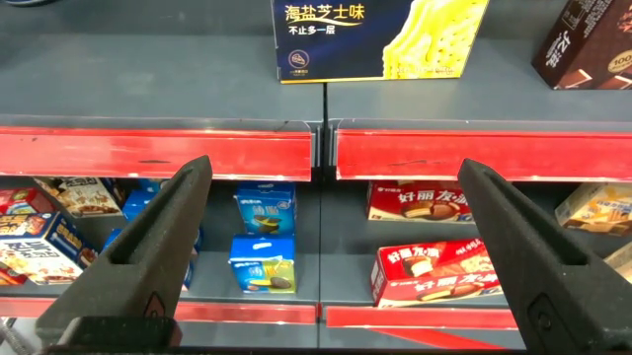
Input: What is the depth value of the point at (x=135, y=262)?
[A] 0.043 metres
[B] 0.078 metres
[C] 0.024 metres
Output: B
Input: Range to the point at (x=431, y=35)?
[A] 0.255 metres
[B] 0.160 metres
Output: A
Input: From the point at (x=507, y=172), how far is the point at (x=69, y=81)?
[A] 0.259 metres
[B] 0.173 metres
[C] 0.387 metres
[D] 0.116 metres
Output: C
Input: which one closer to camera, the point at (x=507, y=172) or the point at (x=238, y=328)?
[A] the point at (x=238, y=328)
[B] the point at (x=507, y=172)
Output: B
